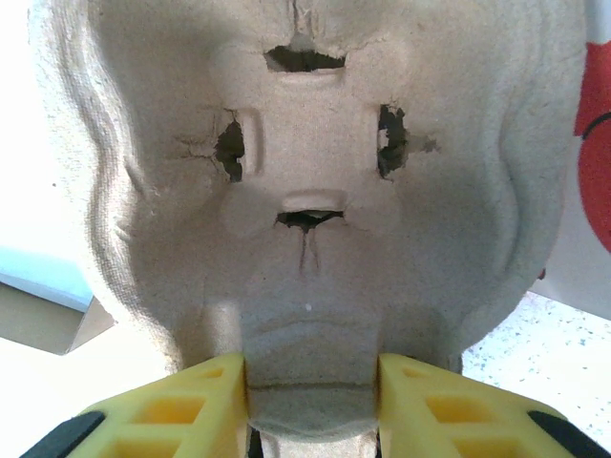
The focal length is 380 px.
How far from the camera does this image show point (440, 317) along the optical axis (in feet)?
0.294

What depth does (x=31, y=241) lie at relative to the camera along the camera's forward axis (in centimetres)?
17.5

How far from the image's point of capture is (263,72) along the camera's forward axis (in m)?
0.099

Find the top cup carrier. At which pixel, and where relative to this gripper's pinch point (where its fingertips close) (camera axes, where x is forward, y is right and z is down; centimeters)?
(305, 191), offset (1.5, -0.2, -4.7)

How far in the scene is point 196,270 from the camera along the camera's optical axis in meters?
0.094

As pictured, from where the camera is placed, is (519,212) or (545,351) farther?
(545,351)

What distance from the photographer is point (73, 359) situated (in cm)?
20.8

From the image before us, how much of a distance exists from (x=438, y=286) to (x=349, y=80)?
5.8 cm

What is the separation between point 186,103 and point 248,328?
5.6cm

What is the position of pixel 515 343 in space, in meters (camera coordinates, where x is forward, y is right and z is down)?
(0.207, 0.116, 0.062)

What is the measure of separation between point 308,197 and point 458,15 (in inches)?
2.23

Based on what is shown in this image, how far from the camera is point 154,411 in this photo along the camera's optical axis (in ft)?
0.225

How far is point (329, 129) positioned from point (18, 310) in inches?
6.17

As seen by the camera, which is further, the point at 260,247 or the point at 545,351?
the point at 545,351

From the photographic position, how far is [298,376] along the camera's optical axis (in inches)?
3.38

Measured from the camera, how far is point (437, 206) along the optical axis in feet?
0.318

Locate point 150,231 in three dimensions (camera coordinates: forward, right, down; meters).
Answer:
(0.085, -0.036, 0.000)

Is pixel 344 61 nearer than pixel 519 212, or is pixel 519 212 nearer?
pixel 519 212
